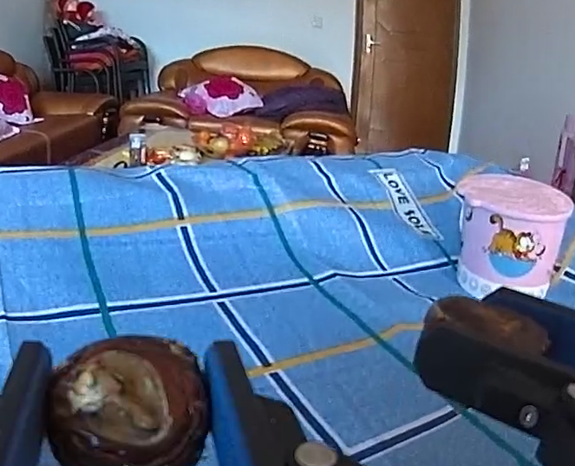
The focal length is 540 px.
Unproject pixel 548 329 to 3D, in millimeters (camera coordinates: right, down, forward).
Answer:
(88, 30, 158)

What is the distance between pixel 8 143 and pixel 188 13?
2.307 meters

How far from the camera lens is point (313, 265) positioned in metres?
0.418

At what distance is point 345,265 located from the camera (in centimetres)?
43.4

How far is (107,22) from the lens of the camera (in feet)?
13.138

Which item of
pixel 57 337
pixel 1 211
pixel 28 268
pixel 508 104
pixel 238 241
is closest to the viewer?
pixel 57 337

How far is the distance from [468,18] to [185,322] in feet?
14.731

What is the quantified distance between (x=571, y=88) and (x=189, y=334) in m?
3.315

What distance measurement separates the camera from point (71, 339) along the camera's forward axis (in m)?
0.286

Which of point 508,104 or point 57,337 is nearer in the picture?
point 57,337

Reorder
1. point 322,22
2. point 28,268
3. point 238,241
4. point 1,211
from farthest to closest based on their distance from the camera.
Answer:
point 322,22 → point 238,241 → point 1,211 → point 28,268

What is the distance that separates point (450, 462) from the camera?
0.237m

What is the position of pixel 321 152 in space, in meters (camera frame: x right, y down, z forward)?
(0.222, -0.498, 3.299)

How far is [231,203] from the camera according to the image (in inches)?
17.23

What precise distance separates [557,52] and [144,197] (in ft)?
11.140

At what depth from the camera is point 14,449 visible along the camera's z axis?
7.4 centimetres

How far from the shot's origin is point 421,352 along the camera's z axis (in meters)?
0.142

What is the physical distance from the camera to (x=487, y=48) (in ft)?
12.627

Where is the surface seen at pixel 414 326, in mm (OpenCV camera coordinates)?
(89, 62, 353)

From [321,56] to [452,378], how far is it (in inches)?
169.60

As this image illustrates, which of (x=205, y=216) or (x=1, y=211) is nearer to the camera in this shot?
(x=1, y=211)

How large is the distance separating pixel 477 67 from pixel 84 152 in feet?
10.342

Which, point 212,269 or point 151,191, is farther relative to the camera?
point 151,191
